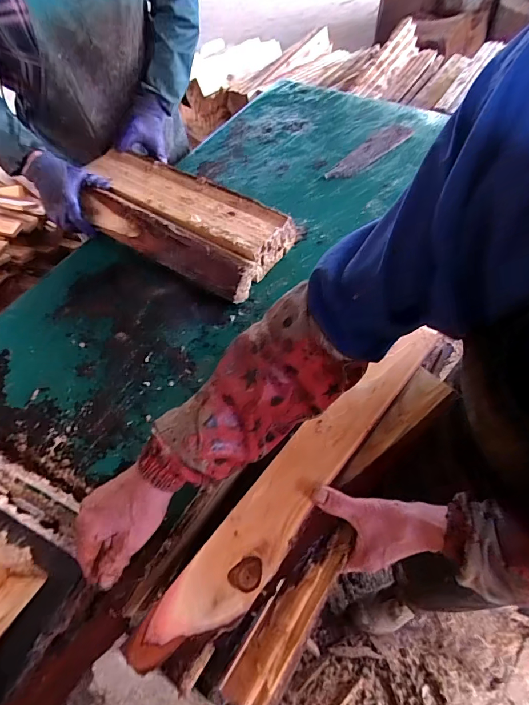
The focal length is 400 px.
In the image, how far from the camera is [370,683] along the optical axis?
101.1 centimetres

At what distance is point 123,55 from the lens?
77.4 centimetres

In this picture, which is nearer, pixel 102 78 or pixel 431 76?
pixel 102 78

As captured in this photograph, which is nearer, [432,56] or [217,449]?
[217,449]

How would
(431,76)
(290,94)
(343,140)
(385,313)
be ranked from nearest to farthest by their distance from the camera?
(385,313) < (343,140) < (290,94) < (431,76)

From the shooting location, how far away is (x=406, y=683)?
39.80 inches

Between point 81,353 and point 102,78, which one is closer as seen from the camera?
point 81,353

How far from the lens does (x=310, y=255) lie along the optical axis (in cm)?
75.7

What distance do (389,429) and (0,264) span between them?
1476 mm

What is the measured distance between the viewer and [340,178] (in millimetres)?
885

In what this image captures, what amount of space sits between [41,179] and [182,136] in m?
0.413

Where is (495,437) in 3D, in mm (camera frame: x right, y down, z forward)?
(205, 76, 359)

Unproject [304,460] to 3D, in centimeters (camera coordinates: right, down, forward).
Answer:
(4.5, 12.4, 46.2)

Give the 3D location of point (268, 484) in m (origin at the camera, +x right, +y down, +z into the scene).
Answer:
(0.005, 0.146, 0.446)

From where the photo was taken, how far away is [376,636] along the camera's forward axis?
42.03 inches

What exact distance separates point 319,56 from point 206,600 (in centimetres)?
175.6

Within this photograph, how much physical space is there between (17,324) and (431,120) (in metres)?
1.030

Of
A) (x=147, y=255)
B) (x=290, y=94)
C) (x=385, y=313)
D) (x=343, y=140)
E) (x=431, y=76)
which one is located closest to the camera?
(x=385, y=313)

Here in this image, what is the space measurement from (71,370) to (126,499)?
1.108 feet

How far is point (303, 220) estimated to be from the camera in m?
0.805

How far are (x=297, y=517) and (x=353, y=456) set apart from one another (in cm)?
9.5

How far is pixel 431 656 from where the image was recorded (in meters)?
1.040

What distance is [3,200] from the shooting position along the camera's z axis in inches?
60.87
